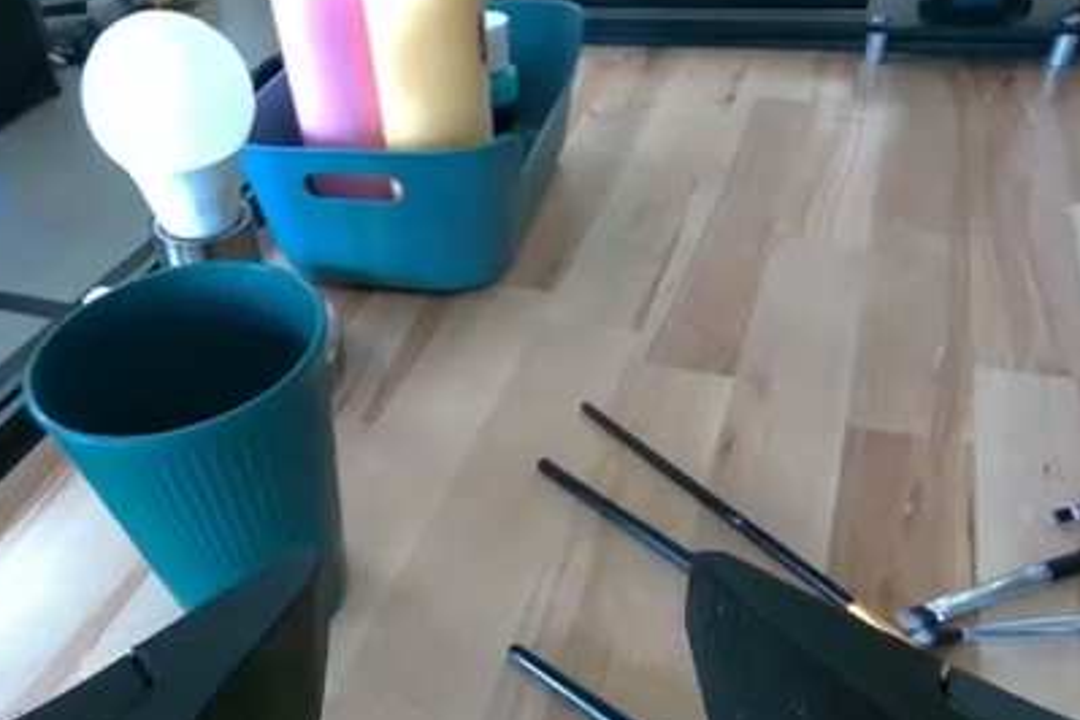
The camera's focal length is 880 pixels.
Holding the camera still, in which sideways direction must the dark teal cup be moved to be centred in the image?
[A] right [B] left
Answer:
A
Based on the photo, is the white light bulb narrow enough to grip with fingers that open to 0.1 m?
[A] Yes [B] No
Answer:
A
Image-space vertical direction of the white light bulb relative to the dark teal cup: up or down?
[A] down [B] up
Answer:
B
